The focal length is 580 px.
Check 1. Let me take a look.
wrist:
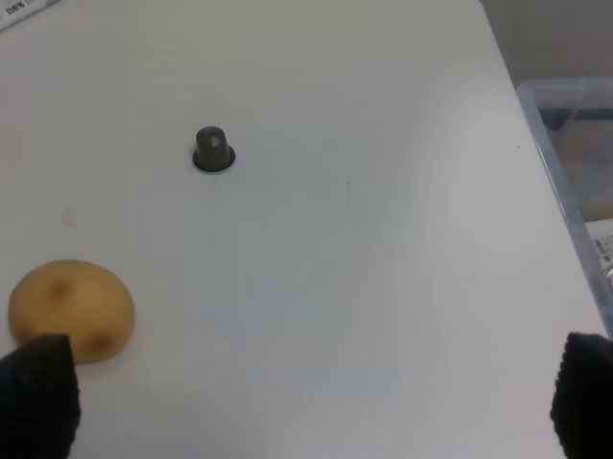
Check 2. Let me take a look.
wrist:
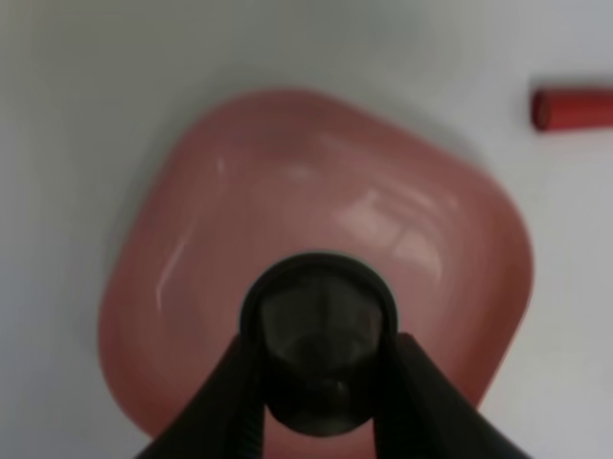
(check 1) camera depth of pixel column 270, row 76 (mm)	554
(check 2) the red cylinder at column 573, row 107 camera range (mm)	203
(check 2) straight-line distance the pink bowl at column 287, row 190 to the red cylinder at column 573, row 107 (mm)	104
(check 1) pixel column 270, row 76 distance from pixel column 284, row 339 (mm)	274
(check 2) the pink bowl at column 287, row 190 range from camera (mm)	206
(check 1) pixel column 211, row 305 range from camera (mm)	409
